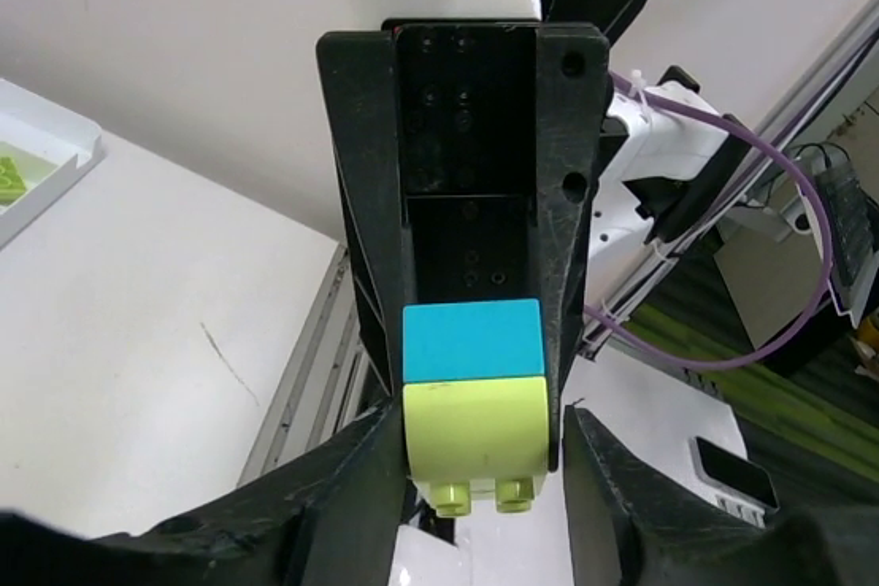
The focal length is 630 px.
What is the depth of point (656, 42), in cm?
63.4
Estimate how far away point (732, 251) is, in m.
3.994
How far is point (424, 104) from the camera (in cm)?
18.8
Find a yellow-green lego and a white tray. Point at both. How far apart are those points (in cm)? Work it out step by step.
Yellow-green lego: pixel (478, 435), depth ≈ 13.8 cm
White tray: pixel (51, 142), depth ≈ 61.6 cm
Gap across the image ≈ 50.3 cm
Depth gap = 61.6 - 13.8 = 47.8 cm
Total distance = √(gap across the image² + depth gap²) = √(50.3² + 47.8²) = 69.4 cm
